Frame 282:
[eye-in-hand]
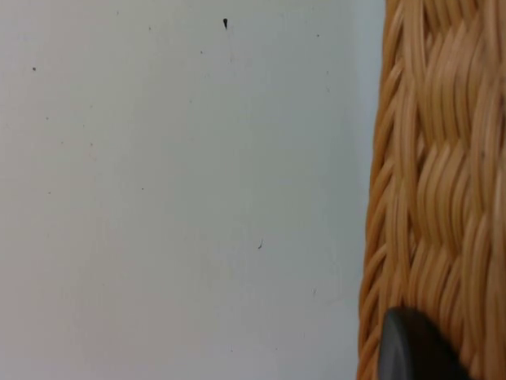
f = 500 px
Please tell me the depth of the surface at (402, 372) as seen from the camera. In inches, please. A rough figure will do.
4
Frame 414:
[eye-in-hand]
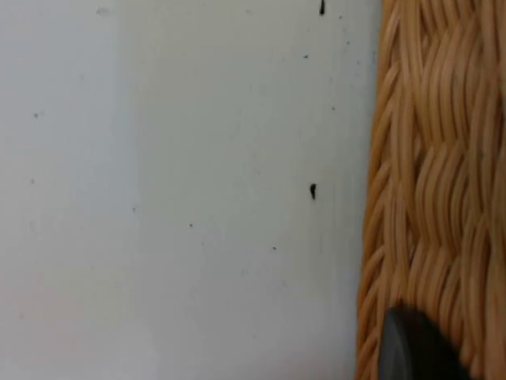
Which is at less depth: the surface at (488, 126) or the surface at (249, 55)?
surface at (488, 126)
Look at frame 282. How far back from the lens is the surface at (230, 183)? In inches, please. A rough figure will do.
11
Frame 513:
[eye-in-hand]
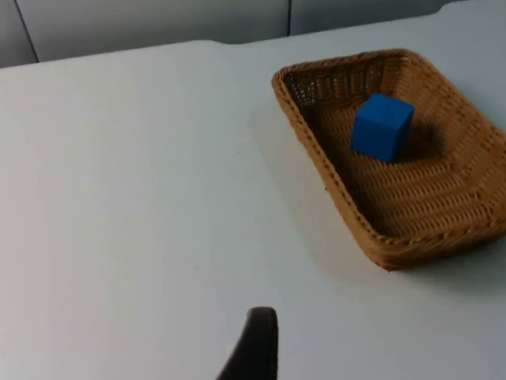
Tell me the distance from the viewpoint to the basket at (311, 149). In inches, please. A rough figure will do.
20
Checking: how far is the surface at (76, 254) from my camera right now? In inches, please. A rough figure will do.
20
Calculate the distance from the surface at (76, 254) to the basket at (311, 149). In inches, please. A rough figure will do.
10
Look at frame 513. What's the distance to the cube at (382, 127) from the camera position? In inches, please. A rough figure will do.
22
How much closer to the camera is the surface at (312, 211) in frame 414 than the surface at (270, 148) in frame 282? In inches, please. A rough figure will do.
5
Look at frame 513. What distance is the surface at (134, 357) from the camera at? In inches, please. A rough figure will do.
17
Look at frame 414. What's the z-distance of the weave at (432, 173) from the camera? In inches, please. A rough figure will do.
4
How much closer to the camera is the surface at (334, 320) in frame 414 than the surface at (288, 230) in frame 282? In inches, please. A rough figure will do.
5
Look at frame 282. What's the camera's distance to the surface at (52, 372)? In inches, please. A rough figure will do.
9
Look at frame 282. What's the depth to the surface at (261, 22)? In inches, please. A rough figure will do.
11
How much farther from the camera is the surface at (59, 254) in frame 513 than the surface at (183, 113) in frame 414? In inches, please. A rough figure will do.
14
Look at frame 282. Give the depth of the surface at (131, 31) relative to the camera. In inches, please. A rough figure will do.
10
